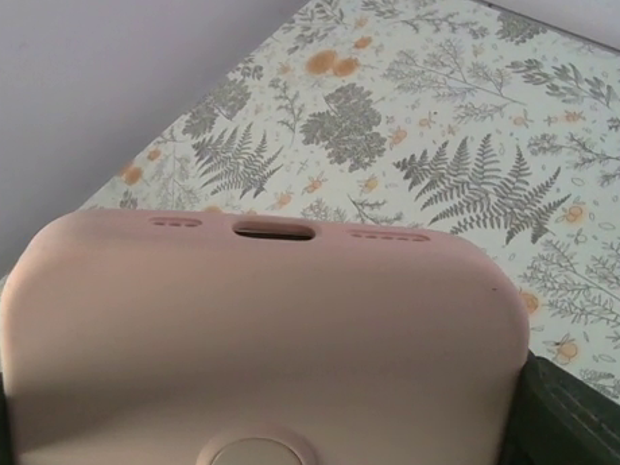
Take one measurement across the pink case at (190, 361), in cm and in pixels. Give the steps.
True size ≈ 7.2 cm
Opposite edges: (3, 361), (523, 361)
Size in the image = 523 − 3 = 520 px
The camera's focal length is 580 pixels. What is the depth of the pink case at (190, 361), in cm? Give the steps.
Depth = focal length × true size ÷ size in the image = 580 × 7.2 ÷ 520 = 8.0 cm
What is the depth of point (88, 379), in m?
0.08
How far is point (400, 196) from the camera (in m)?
0.53
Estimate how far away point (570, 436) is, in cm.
7.4
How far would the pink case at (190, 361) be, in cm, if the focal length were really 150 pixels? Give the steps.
Depth = focal length × true size ÷ size in the image = 150 × 7.2 ÷ 520 = 2.1 cm
